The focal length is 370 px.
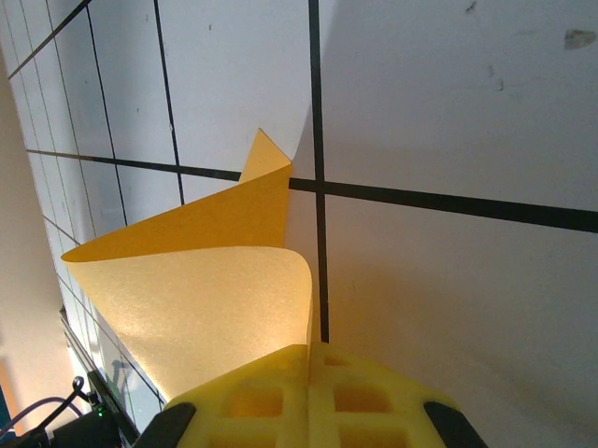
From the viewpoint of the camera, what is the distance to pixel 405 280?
0.101 metres

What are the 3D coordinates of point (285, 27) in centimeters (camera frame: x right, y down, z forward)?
(-0.4, -6.1, 11.2)

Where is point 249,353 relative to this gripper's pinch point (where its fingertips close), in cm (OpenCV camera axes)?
(-1.9, 0.8, 3.2)

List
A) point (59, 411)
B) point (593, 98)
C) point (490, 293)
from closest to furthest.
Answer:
point (593, 98)
point (490, 293)
point (59, 411)

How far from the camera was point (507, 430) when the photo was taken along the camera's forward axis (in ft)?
0.291

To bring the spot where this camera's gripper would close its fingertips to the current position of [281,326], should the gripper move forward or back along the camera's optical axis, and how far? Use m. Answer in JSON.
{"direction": "forward", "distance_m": 0.024}

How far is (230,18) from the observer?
130mm

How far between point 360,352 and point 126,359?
1.083ft

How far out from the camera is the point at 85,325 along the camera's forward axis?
0.511 meters

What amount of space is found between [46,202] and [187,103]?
473 millimetres

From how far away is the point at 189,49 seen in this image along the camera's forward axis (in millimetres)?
155

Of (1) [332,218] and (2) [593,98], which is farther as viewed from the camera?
(1) [332,218]

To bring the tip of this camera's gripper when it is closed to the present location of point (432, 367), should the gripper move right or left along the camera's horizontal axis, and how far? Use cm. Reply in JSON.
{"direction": "right", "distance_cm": 3.5}

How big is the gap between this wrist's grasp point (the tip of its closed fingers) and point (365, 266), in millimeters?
34

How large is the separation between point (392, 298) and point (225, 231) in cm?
5.5

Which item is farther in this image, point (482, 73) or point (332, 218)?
point (332, 218)

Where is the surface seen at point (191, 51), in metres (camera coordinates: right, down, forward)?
(-0.045, -0.074, 0.154)

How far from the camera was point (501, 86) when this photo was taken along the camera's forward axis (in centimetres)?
7.3

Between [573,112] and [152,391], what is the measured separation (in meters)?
0.355

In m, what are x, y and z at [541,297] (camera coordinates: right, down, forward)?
(0.051, 0.014, 0.076)

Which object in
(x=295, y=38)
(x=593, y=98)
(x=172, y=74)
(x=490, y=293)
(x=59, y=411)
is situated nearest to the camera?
(x=593, y=98)

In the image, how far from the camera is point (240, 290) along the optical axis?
115 millimetres

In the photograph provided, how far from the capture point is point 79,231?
1.302 feet

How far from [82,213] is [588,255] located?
404 millimetres

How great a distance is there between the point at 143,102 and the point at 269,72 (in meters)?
0.110

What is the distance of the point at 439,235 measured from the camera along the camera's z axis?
90 mm

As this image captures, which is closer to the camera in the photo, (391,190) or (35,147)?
(391,190)
